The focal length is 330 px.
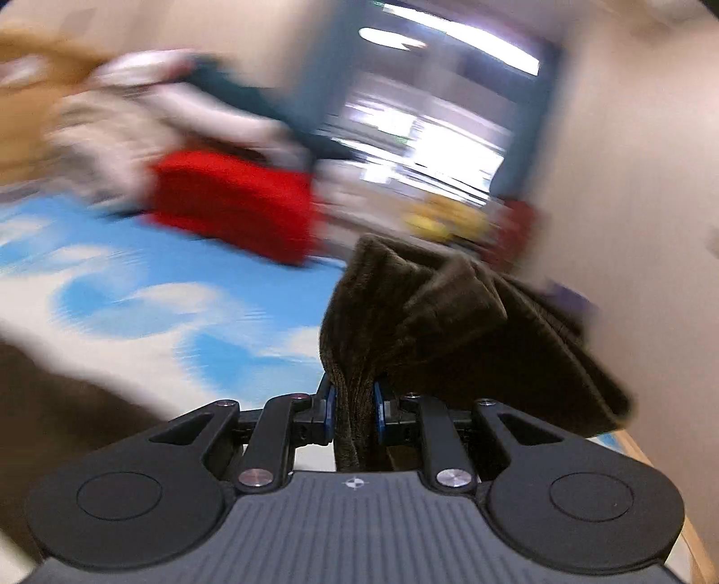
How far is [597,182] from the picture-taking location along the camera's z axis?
1171 millimetres

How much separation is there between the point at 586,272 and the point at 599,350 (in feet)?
1.16

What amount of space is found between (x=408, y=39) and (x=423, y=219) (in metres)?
1.32

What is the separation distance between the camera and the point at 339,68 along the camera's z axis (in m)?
1.74

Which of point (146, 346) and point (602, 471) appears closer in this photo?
point (602, 471)

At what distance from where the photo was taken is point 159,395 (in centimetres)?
35.7

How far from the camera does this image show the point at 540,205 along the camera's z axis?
1472mm

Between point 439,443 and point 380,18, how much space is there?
7.874 feet

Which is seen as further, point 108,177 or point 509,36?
point 509,36

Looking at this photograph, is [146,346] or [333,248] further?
[333,248]

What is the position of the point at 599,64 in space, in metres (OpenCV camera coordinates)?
(1.305, -1.289, 1.100)

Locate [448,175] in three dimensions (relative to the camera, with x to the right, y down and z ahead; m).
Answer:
(0.576, -0.811, 1.979)

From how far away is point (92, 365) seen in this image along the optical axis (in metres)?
0.34

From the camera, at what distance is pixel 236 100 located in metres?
0.93

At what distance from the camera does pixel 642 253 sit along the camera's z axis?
892mm

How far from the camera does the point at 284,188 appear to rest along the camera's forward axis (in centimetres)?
98.6

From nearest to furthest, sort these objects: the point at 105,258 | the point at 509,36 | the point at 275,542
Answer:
the point at 275,542
the point at 105,258
the point at 509,36

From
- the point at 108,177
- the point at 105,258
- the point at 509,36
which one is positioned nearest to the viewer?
the point at 105,258

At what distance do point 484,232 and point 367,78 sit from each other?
1.25 m

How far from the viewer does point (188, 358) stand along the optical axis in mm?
444

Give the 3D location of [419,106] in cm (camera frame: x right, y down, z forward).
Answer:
(39.6, -125.2, 185.3)

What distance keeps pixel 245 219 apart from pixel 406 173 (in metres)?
1.41

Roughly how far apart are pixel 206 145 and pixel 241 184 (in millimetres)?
233
